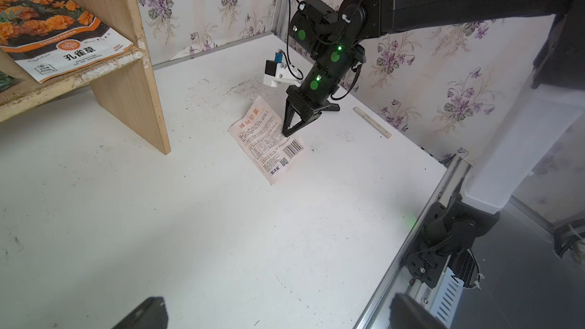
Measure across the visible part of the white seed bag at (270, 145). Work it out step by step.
Physical span ≈ 16.6 cm
Edges: (244, 117), (289, 165)
Span in the image = sqrt((289 - 244)^2 + (165 - 117)^2) = 66 px
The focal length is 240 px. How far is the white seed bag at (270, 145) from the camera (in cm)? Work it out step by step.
Depth = focal length * physical span / span in the image = 240 * 16.6 / 66 = 60.4 cm
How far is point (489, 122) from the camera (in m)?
0.617
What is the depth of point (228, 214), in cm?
44.3
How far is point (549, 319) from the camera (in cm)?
46.9
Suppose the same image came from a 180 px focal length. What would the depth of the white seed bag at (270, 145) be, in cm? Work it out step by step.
Depth = focal length * physical span / span in the image = 180 * 16.6 / 66 = 45.3 cm
